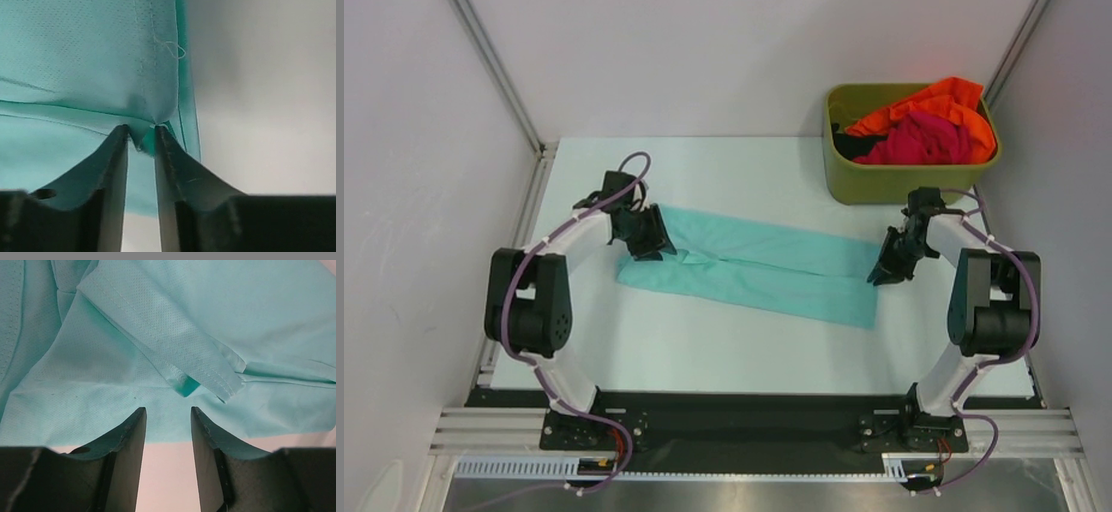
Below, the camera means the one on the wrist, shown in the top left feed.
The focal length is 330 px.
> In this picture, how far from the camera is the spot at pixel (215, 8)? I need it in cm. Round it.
The spot at pixel (215, 8) is at a depth of 14 cm.
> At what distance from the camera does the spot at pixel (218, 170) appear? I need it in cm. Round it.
Along the camera's viewing axis, the spot at pixel (218, 170) is 22 cm out.
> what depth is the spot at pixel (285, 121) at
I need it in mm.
The z-distance from the camera to the spot at pixel (285, 121) is 175 mm.
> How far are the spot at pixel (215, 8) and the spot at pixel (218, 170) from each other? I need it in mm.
The spot at pixel (215, 8) and the spot at pixel (218, 170) are 108 mm apart.
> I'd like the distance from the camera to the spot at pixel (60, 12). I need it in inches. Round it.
The depth of the spot at pixel (60, 12) is 6 in.
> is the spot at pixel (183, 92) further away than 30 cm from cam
no
